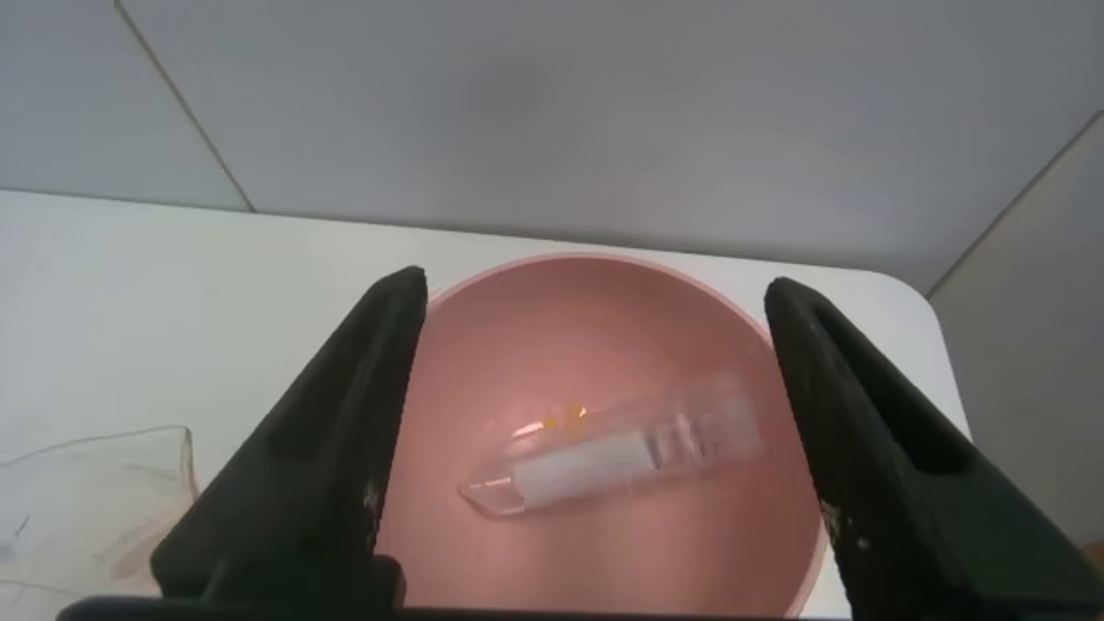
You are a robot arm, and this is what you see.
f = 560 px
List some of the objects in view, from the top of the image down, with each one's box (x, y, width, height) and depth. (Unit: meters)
1. pink round plate: [378, 255, 447, 361], 0.231 m
2. clear plastic tube: [459, 373, 305, 143], 0.217 m
3. clear plastic bag: [0, 426, 197, 193], 0.236 m

